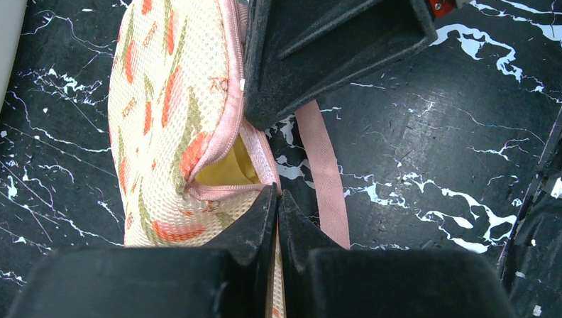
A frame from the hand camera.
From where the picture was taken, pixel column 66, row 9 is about 28.7 cm away.
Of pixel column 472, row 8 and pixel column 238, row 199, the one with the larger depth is pixel column 472, row 8.
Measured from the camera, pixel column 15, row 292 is 28.1 cm away.
